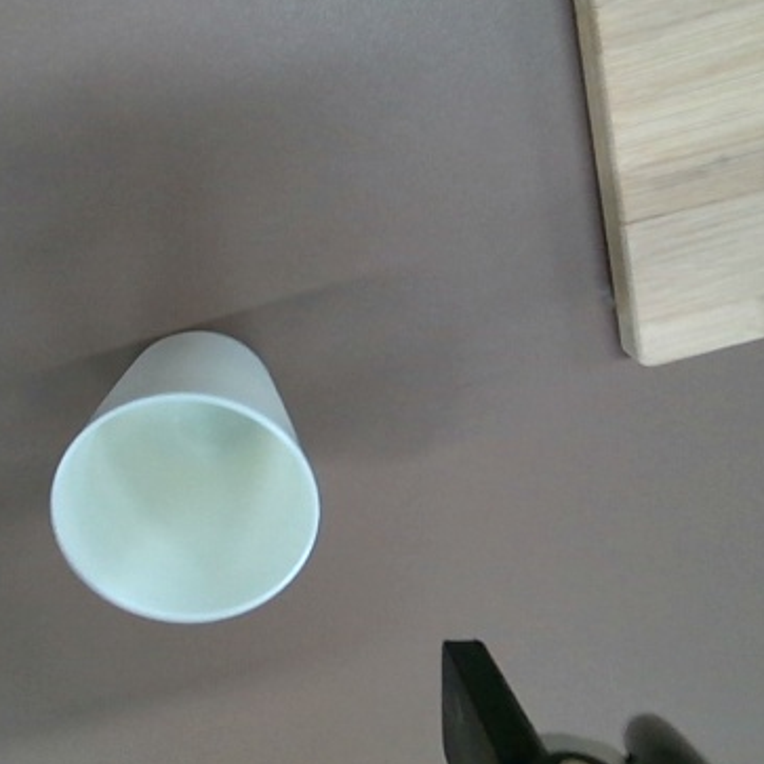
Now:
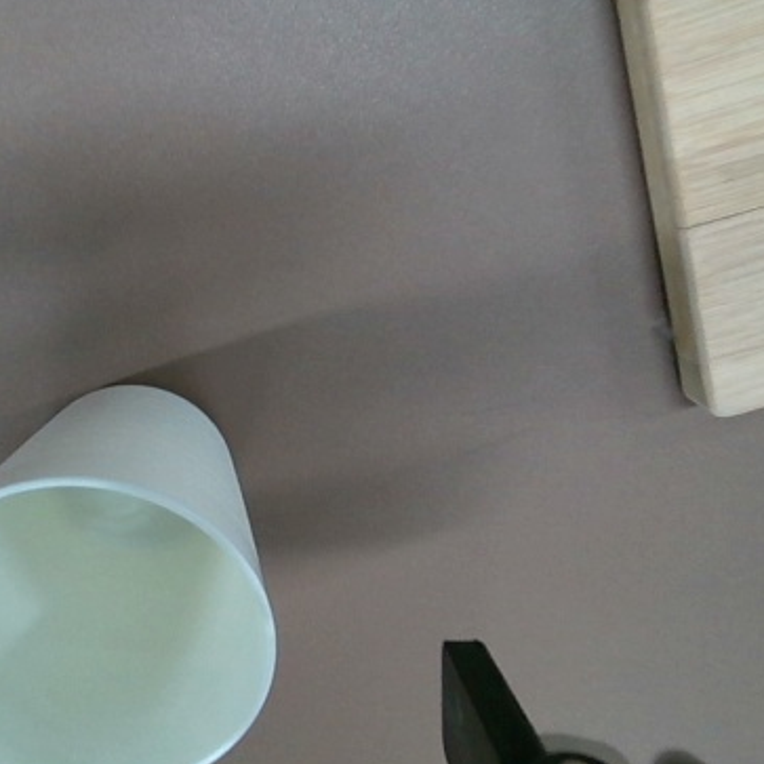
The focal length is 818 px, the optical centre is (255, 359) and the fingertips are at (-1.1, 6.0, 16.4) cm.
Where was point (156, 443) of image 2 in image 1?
[230, 373]
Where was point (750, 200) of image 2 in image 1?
[672, 204]
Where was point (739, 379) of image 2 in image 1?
[662, 338]
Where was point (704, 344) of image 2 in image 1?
[635, 310]
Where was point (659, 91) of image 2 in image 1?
[608, 122]
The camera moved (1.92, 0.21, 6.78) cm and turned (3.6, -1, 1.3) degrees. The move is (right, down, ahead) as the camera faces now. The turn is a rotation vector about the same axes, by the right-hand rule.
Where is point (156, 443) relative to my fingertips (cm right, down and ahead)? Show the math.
Same point in image 1: (230, 373)
Lens distortion: small
With the camera's turn undone = (230, 373) rotated by (-3.6, 1, -1.3) degrees = (245, 425)
Shift in x = 245 - 156 = 89 px
Pixels from centre = 245 - 255 = -10 px
Depth = (focal length · move right - pixels from centre · move ahead) / shift = (818 · 1.92 - (-10) · 6.78) / 89 = (1570.56 - (-67.8)) / 89 = 1638.36 / 89 = 18.4 cm
Right of the camera = (x - centre x) · depth / focal length = (156 - 255) · 18.4 / 818 = -2.2 cm
Down from the camera = (y - centre y) · depth / focal length = (443 - 359) · 18.4 / 818 = 1.9 cm
From the fingertips = (right, down, depth) - fingertips = (-2.2, 1.9, 18.4) - (-1.1, 6.0, 16.4) = (-1.1, -4.1, 2.0) cm
Between the fingers? no
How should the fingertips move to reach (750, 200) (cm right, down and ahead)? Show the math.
Same point in image 1: (672, 204)
Lens distortion: small
With the camera's turn undone = (672, 204) rotated by (-3.6, 1, -1.3) degrees = (683, 246)
Shift in x = 683 - 750 = -67 px
Pixels from centre = 683 - 255 = 428 px
Depth = (focal length · move right - pixels from centre · move ahead) / shift = (818 · 1.92 - 428 · 6.78) / (-67) = (1570.56 - 2901.84) / (-67) = -1331.28 / (-67) = 19.9 cm
Right of the camera ≈ 12.2 cm
Down from the camera ≈ -3.9 cm
From the fingertips = (right, down, depth) - fingertips = (12.2, -3.9, 19.9) - (-1.1, 6.0, 16.4) = (13.3, -9.9, 3.5) cm
Between the fingers? no
